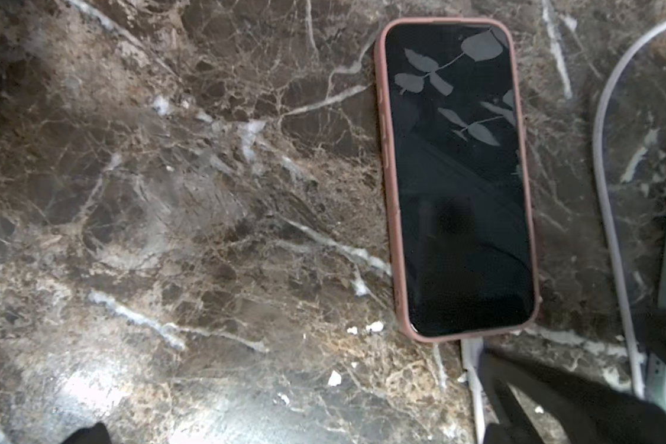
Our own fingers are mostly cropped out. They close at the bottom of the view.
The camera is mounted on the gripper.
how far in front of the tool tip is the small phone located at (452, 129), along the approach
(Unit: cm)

13.1 centimeters.

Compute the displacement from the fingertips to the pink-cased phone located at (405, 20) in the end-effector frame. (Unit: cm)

Right: 5.5 centimeters / up: 8.1 centimeters / forward: 15.4 centimeters.

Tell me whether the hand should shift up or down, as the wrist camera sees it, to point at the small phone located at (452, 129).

Up.

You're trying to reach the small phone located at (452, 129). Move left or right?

Right.

